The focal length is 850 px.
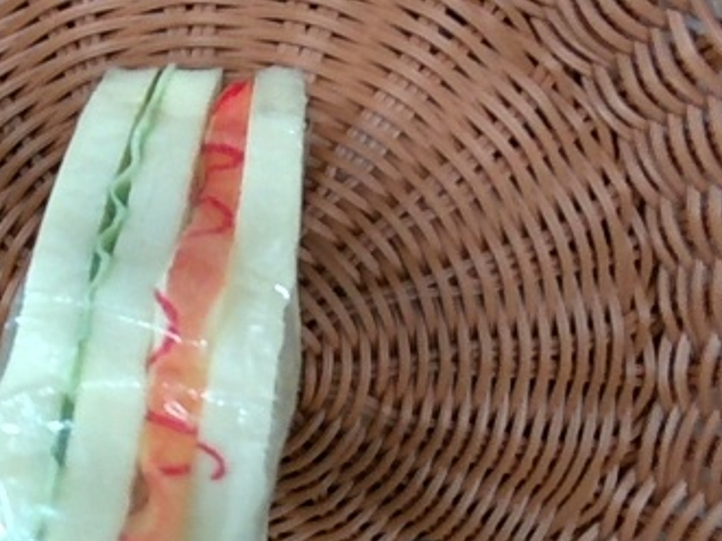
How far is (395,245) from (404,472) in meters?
0.06

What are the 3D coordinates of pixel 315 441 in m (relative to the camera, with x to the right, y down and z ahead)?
(-0.013, 0.047, 0.230)

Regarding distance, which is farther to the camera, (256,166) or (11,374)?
(256,166)

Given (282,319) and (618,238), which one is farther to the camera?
(618,238)

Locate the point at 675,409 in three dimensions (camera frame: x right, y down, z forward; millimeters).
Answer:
(77, 35, 221)

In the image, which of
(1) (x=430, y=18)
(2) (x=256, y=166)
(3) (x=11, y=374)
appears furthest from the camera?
(1) (x=430, y=18)

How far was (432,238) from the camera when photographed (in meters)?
0.22

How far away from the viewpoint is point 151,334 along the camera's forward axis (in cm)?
14.1

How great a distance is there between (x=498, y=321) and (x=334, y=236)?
0.05m

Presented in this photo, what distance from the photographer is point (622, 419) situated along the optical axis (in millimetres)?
229

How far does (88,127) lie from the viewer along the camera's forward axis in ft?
0.55

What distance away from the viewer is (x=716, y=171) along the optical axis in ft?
0.64

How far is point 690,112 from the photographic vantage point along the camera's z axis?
0.19 meters

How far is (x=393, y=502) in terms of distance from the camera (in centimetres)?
23.4

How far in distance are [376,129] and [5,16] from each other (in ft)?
0.31

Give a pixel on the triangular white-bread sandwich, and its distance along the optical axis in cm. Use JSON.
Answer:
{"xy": [138, 450], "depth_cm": 13.4}

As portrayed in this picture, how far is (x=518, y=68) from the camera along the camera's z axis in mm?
208

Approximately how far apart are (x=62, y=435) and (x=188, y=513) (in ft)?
0.08
